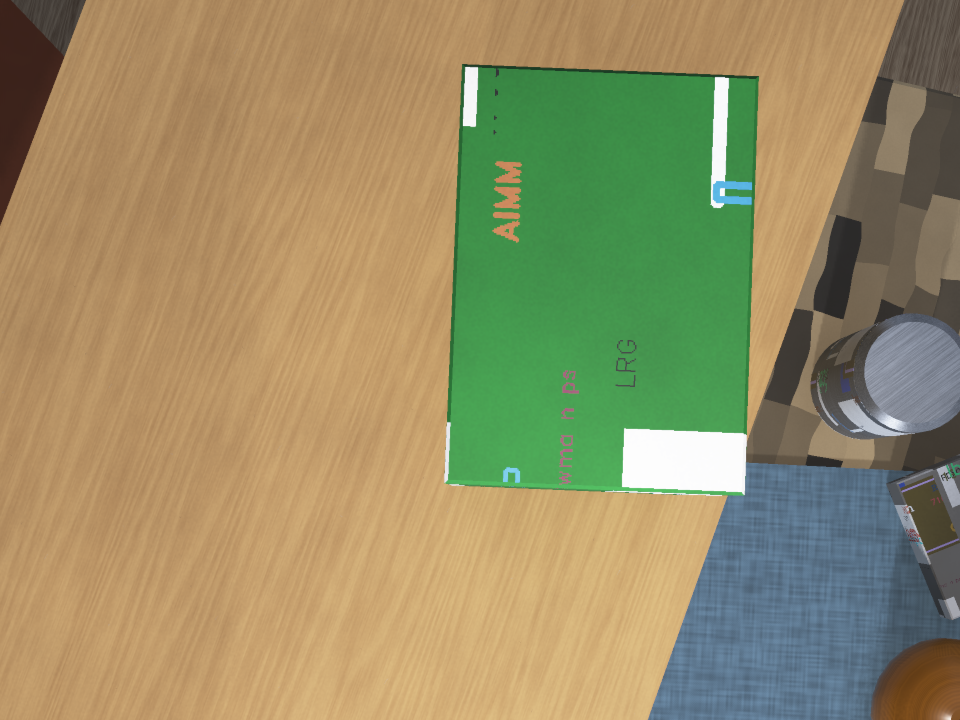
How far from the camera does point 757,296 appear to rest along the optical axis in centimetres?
63.6

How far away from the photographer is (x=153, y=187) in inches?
25.12

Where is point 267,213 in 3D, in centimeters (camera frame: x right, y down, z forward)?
(-6.2, -4.3, 63.8)

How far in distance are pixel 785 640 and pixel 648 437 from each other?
0.637 metres

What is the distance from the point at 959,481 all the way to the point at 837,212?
14.9 cm

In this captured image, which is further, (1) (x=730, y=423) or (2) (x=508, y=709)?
(2) (x=508, y=709)

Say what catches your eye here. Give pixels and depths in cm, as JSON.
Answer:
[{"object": "box", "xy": [602, 281], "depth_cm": 47.1}]

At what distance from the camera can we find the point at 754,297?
2.088ft

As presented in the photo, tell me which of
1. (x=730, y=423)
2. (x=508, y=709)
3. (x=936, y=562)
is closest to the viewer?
(x=730, y=423)

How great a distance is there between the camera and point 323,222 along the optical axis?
638mm

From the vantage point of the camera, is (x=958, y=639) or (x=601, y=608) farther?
(x=958, y=639)

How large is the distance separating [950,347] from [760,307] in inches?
13.69

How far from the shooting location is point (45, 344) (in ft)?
2.084

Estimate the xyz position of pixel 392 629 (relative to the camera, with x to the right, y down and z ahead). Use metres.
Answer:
(-0.025, 0.078, 0.630)

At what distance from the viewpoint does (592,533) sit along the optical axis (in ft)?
2.074

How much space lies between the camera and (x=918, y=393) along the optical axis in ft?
3.146

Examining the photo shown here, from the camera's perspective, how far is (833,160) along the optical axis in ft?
2.096

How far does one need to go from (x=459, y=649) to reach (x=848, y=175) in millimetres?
538
